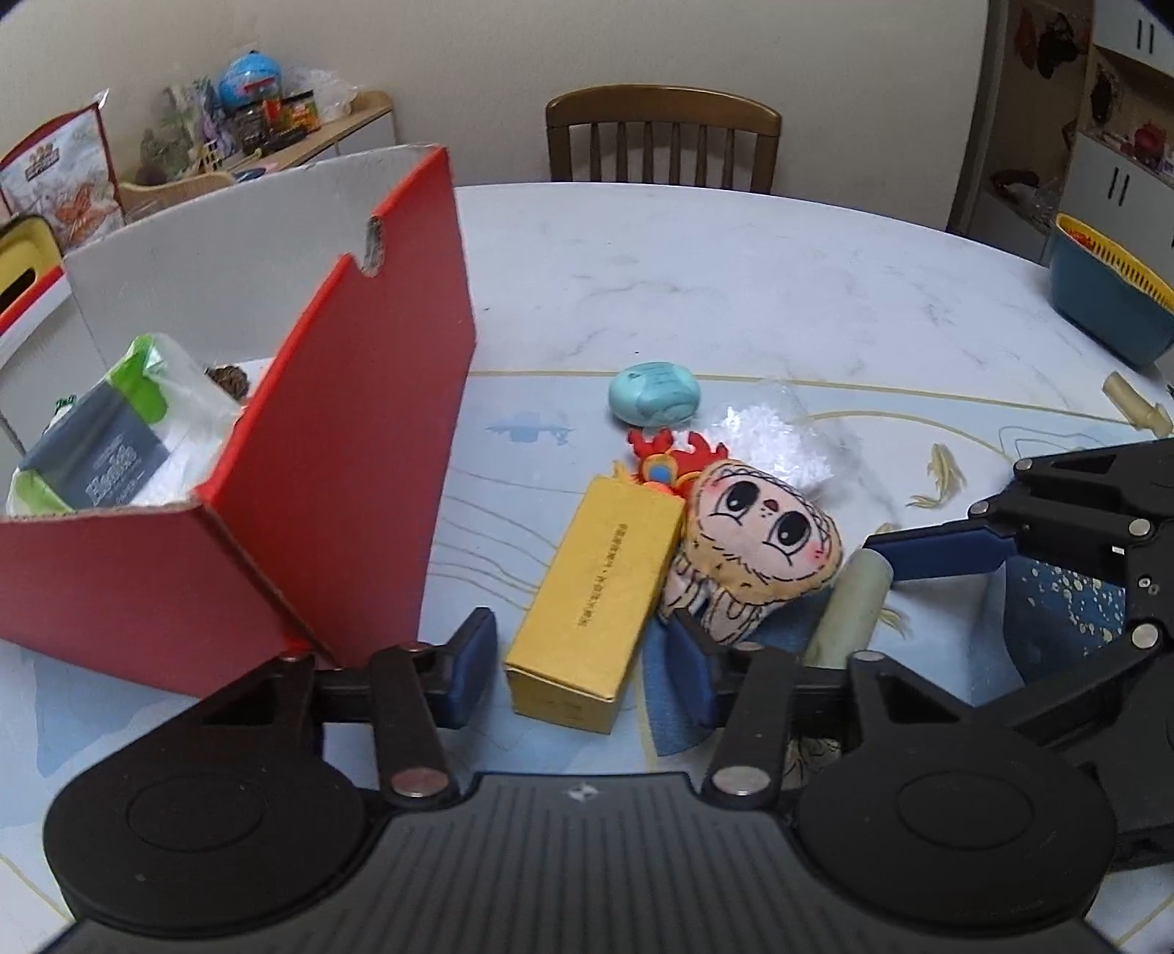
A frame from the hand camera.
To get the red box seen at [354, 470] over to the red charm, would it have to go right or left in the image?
right

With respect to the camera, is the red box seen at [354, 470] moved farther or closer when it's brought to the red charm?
farther

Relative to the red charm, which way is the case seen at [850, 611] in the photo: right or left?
right

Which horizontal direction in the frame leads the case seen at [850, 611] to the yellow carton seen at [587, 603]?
left

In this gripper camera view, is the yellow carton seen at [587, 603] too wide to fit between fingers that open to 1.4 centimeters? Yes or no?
yes

